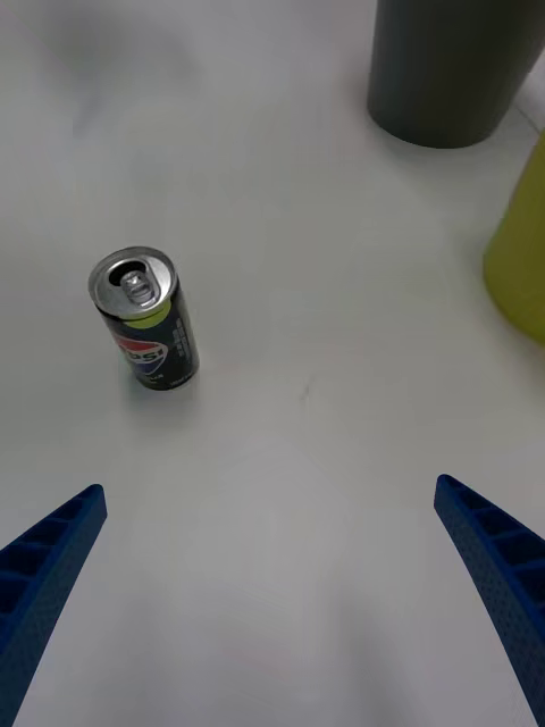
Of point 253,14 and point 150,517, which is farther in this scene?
point 253,14

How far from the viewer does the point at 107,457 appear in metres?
0.309

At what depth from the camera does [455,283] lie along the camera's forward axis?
1.292ft

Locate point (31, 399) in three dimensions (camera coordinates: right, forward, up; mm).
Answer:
(-173, 324, -24)

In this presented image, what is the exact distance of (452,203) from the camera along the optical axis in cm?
44.2

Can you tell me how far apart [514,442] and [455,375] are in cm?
6.4

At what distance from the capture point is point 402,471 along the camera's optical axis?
0.313 meters

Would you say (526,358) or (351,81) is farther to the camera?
(351,81)

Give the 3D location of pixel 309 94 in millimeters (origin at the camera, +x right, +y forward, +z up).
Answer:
(50, 529, 326)

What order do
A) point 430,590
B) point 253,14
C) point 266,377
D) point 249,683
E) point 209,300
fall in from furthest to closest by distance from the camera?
1. point 253,14
2. point 209,300
3. point 266,377
4. point 430,590
5. point 249,683

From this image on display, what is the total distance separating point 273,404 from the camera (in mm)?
336

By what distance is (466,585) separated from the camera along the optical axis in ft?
0.911

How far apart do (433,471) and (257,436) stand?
126 millimetres

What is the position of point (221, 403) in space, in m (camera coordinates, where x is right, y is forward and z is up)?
(-0.034, 0.335, -0.028)

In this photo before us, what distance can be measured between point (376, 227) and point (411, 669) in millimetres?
353

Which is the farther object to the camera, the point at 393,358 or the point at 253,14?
the point at 253,14

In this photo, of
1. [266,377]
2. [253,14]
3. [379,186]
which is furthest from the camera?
[253,14]

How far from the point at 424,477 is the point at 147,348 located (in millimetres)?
207

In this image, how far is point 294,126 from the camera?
0.499 m

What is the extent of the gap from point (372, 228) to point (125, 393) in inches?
10.70

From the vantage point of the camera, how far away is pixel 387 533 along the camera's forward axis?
0.962 feet

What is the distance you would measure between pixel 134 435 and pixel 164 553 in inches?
3.30

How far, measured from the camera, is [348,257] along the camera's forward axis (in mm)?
407
